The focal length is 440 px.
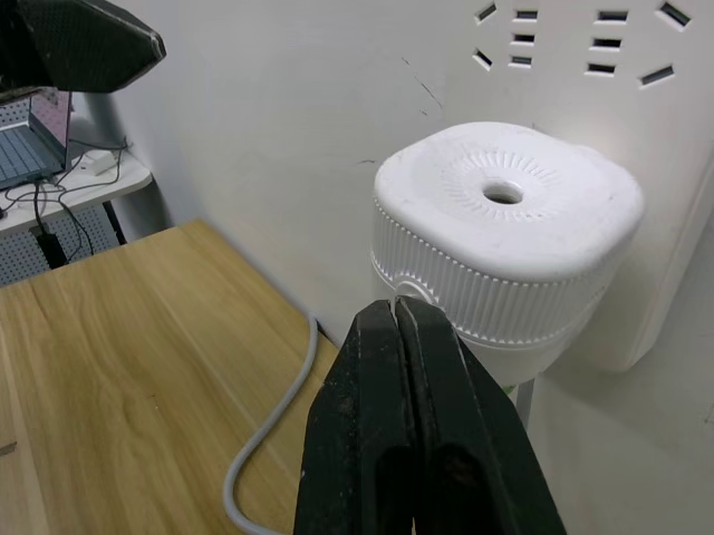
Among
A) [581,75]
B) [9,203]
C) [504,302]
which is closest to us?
[504,302]

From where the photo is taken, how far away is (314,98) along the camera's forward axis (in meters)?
0.272

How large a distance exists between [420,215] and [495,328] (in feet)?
0.097

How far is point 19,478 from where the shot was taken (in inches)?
12.21

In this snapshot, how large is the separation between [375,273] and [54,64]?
0.412ft

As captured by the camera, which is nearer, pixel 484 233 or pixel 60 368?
pixel 484 233

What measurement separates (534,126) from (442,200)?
0.053m

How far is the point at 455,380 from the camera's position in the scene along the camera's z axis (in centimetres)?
6.6

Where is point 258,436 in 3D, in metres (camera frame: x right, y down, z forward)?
(-0.076, 0.128, 0.329)

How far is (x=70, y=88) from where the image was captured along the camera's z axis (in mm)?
144

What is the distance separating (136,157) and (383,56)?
2.398 ft

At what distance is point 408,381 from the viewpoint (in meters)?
0.068

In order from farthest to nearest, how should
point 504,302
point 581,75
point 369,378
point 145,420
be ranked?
point 145,420 > point 581,75 > point 504,302 > point 369,378

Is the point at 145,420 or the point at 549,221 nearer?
the point at 549,221

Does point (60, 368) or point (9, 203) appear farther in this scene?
point (9, 203)

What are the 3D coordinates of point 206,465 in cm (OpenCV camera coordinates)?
(-11.1, 14.4, 31.5)

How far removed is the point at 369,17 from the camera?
0.679 feet

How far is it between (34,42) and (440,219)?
140 mm

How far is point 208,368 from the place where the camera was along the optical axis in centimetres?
38.4

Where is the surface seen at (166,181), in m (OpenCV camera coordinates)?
(-0.312, -0.142, 0.702)

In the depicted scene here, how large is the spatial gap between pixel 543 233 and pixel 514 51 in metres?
0.072

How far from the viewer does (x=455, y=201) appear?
10.1 centimetres

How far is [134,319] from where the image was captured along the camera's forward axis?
43.4cm
